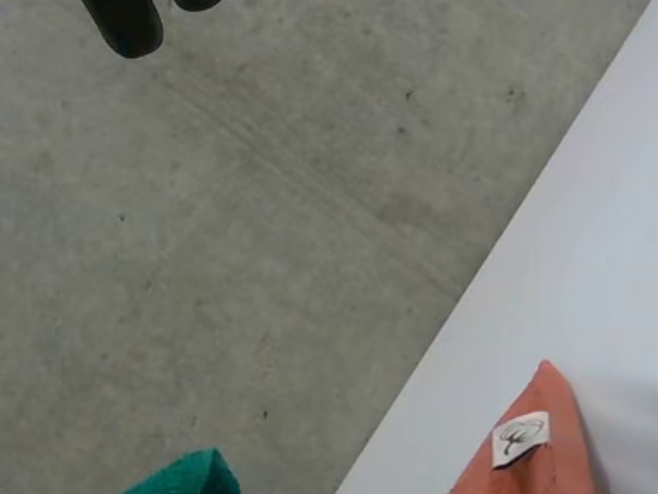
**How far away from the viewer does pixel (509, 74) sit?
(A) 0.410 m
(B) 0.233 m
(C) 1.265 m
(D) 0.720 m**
D

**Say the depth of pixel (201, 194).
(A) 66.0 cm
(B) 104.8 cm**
A

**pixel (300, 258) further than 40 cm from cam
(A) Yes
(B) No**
A

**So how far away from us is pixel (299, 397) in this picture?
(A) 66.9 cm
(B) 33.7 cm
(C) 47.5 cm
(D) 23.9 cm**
A

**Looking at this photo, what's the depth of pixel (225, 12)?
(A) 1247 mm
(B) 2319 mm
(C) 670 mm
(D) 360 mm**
C

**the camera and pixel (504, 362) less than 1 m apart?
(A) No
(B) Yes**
B

